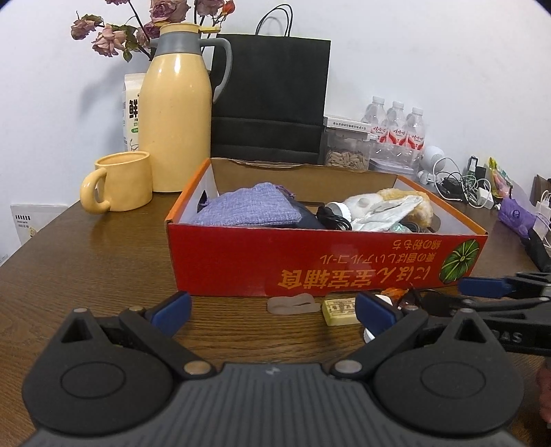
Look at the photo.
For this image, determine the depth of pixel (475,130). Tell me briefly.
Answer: Pixel (475,130) sits 621 mm from the camera.
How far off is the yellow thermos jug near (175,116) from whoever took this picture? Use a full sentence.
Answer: The yellow thermos jug near (175,116) sits 375 mm from the camera.
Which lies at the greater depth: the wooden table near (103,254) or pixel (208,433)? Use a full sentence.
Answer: Given the wooden table near (103,254) and pixel (208,433), the farther one from the lens is the wooden table near (103,254).
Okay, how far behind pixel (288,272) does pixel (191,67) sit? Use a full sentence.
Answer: Compared with pixel (288,272), pixel (191,67) is farther from the lens by 156 mm.
